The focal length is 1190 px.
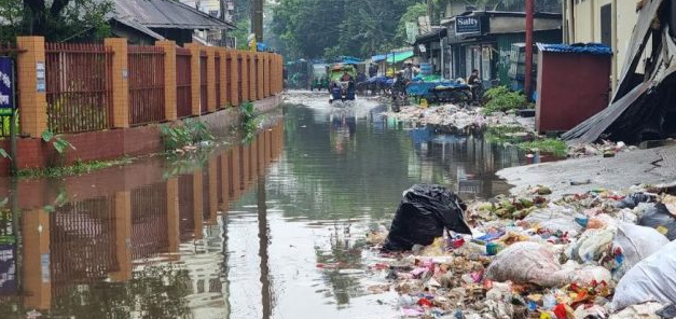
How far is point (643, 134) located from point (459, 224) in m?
9.20

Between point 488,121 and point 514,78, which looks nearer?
point 488,121

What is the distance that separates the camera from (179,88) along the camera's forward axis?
2265cm

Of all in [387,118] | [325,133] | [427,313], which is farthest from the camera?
[387,118]

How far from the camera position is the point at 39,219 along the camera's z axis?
1147cm

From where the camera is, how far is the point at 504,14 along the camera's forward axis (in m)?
39.6

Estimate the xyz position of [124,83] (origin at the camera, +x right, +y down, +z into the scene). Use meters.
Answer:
(-3.28, -1.17, 18.35)

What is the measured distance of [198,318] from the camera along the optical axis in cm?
711

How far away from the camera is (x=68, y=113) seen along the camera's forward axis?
16.8 meters

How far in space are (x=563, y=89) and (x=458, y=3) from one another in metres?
37.6

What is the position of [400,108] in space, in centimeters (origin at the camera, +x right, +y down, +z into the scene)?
(200, -164, 3793)

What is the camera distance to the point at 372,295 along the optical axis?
777 centimetres

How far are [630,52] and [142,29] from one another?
1542cm

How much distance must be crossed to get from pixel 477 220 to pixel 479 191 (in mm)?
3161

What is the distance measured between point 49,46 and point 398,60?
170ft

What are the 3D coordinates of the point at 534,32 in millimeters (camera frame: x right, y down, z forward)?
(6264, -4045, 37754)

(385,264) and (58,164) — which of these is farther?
(58,164)

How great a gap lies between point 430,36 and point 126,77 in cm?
3506

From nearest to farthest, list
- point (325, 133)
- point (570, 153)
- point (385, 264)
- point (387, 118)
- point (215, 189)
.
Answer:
1. point (385, 264)
2. point (215, 189)
3. point (570, 153)
4. point (325, 133)
5. point (387, 118)

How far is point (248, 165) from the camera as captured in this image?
689 inches

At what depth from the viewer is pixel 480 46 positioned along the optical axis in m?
43.1

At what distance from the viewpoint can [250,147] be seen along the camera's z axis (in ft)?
70.9

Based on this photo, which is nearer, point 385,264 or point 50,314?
point 50,314
